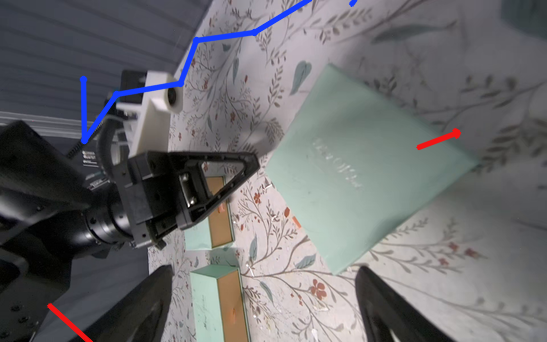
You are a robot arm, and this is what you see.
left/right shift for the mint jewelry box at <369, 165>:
Right by 5.4 cm
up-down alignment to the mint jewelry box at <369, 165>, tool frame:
Up by 4.4 cm
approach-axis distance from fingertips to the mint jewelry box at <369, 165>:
2.9 cm
